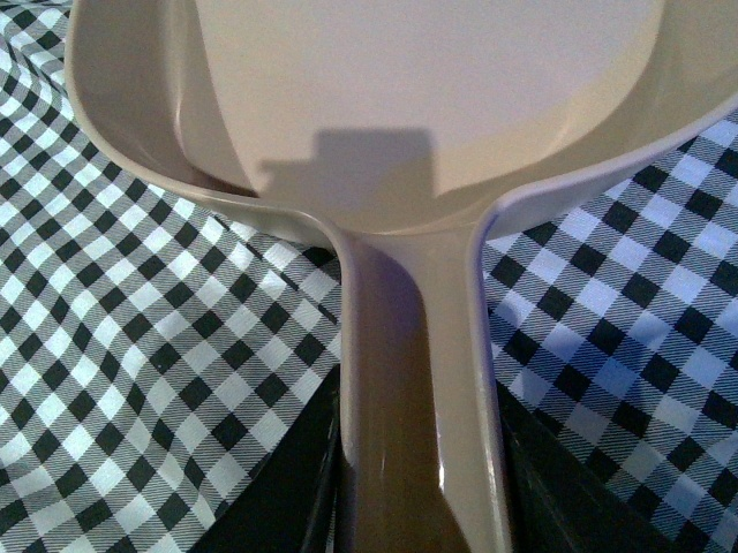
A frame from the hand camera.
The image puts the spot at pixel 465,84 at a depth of 17 cm.
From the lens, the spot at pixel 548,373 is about 17 cm away.
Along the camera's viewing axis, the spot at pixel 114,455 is 18 cm out.
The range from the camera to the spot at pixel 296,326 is 18 cm.
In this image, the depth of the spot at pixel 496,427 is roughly 8 cm.
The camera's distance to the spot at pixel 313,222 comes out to 10 cm.
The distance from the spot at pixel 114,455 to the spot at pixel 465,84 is 20 cm.
